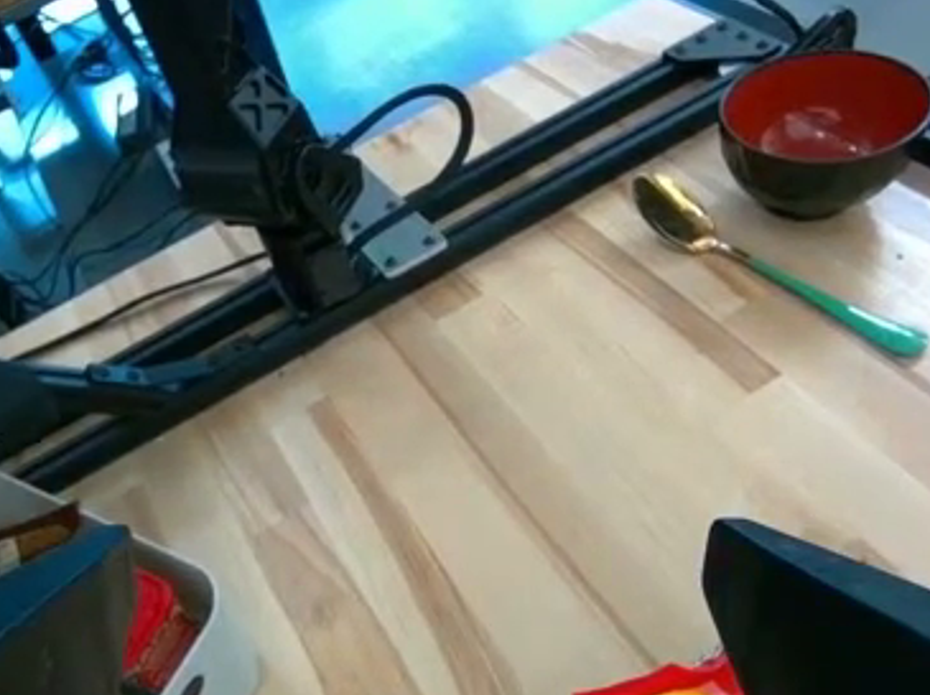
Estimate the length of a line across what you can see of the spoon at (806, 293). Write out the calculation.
Physical span: about 19.5 cm
Opposite edges: (635, 190), (911, 357)
Span in the image = sqrt((911 - 635)^2 + (357 - 190)^2) = 323 px
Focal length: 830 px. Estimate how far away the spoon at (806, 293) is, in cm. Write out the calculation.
Depth = focal length * physical span / span in the image = 830 * 19.5 / 323 = 50.1 cm
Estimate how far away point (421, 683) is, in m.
0.409
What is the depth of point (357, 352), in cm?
55.8
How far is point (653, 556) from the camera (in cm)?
41.7
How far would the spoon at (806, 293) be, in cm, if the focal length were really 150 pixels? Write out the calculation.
Depth = focal length * physical span / span in the image = 150 * 19.5 / 323 = 9.1 cm
